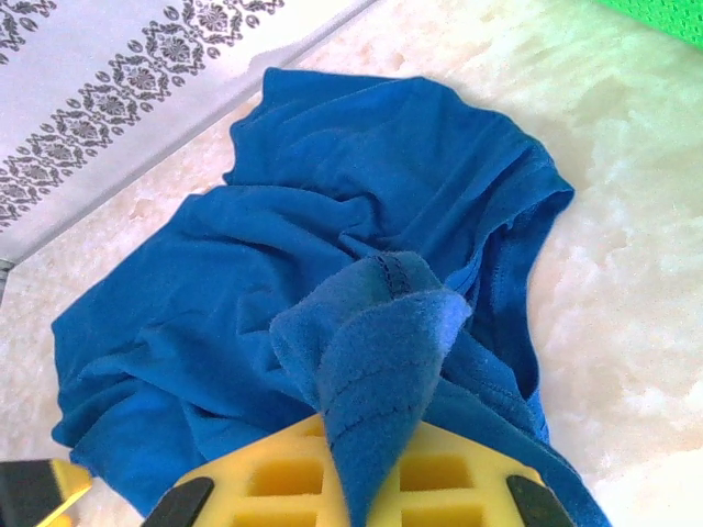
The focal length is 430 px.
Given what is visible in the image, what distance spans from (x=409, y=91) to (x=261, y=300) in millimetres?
201

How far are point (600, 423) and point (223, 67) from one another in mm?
505

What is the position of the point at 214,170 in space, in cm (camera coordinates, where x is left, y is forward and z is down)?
(15.3, 48.2, -10.9)

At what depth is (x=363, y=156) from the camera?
0.338 meters

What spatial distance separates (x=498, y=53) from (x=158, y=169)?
0.426 metres

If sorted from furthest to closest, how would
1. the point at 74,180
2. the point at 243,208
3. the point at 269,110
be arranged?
the point at 74,180, the point at 269,110, the point at 243,208

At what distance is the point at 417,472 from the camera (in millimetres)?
71

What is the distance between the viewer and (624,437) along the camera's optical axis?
21.0 centimetres

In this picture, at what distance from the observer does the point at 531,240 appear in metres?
0.256

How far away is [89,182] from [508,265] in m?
0.620

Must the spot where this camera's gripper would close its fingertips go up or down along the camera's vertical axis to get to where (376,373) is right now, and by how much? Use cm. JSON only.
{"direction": "up", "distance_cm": 1.8}

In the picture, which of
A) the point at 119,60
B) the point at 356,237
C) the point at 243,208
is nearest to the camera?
the point at 356,237

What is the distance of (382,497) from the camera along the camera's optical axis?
0.059 metres

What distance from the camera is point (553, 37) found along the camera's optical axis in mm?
303

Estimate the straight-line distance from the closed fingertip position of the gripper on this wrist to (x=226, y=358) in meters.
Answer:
0.280

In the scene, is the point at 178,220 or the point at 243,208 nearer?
the point at 243,208

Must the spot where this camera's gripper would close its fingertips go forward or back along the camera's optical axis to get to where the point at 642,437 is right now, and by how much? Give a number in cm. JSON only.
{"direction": "forward", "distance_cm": 11.3}

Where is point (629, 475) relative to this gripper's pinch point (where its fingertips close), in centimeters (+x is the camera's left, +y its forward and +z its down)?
(-13.2, 11.1, 6.4)

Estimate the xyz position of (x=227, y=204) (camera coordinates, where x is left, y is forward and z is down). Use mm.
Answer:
(112, 392, -58)

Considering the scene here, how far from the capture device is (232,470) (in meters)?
0.066

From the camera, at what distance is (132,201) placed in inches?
22.22

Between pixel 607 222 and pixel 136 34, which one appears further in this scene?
pixel 136 34

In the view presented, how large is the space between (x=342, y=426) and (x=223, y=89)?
54.1cm

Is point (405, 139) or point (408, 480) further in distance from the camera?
point (405, 139)

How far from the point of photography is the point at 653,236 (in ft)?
0.757

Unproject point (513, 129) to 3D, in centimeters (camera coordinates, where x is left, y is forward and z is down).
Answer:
(-10.4, 27.7, -9.0)

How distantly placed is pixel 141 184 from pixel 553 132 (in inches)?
19.68
